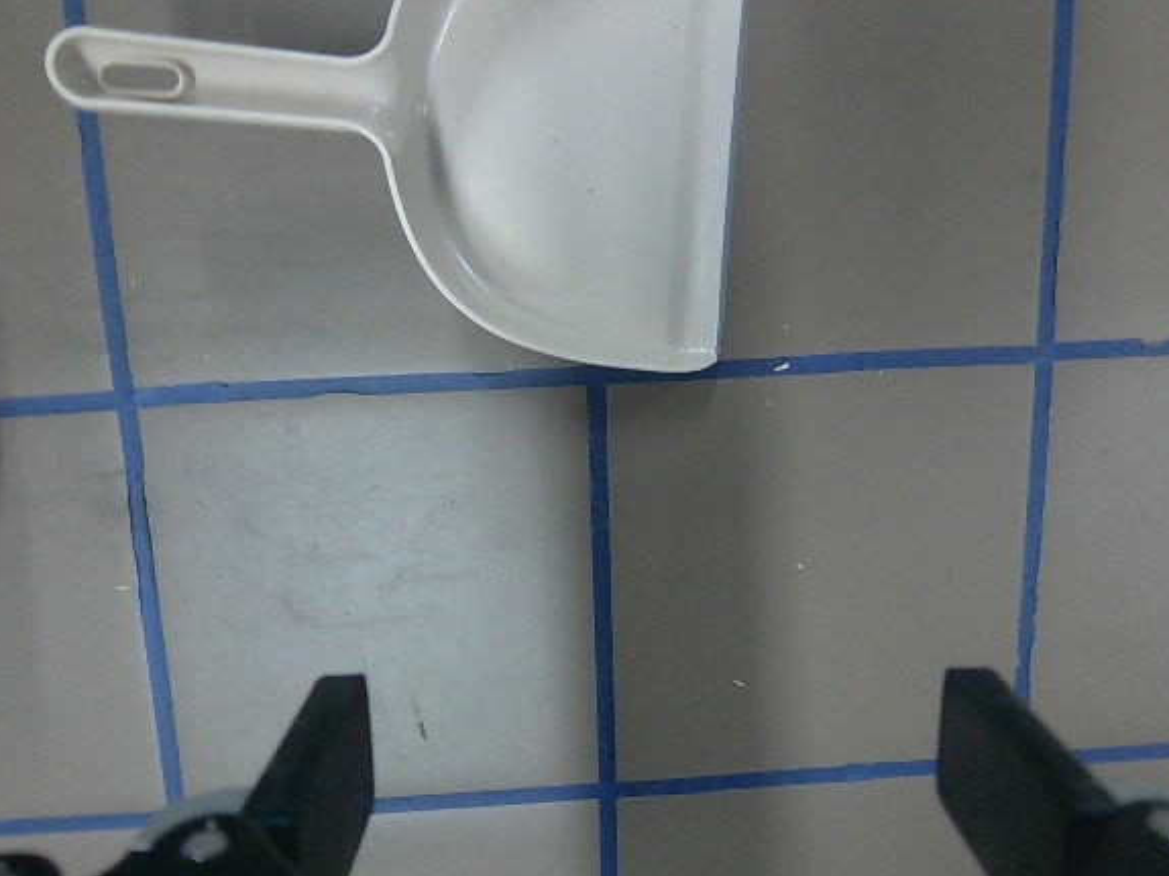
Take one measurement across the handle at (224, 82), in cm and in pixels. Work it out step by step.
True size ≈ 13.6 cm
Edge pixels: (48, 70), (394, 94)
Apparent size = sqrt((394 - 48)^2 + (94 - 70)^2) = 347 px
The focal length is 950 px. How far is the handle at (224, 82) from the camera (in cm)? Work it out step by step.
Distance = focal length * true size / apparent size = 950 * 13.6 / 347 = 37.2 cm
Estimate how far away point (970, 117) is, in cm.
47.7
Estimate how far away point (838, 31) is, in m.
0.466
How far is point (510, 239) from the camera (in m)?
0.470
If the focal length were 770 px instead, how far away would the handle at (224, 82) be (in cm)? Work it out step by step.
Distance = focal length * true size / apparent size = 770 * 13.6 / 347 = 30.2 cm
